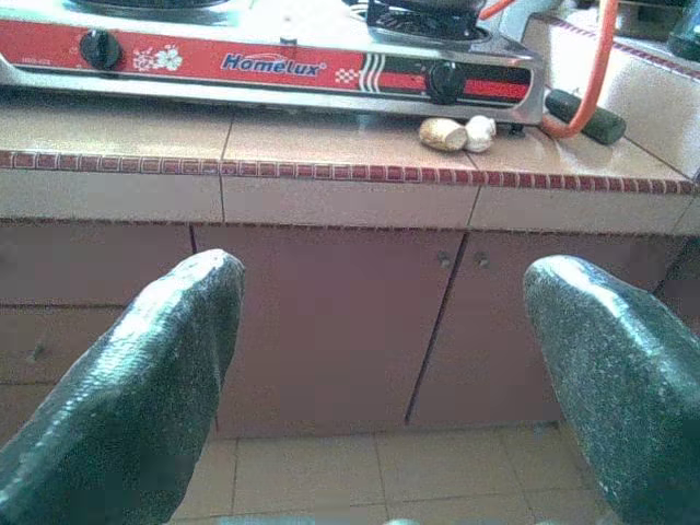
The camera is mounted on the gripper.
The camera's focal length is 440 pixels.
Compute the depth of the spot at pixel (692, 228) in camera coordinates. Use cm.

about 59.3 cm

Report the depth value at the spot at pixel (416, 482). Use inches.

about 34.4 in

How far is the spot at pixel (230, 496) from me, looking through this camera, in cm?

about 83.4 cm

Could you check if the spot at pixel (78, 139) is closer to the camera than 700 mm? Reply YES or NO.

YES

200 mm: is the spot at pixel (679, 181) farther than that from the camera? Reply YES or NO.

YES

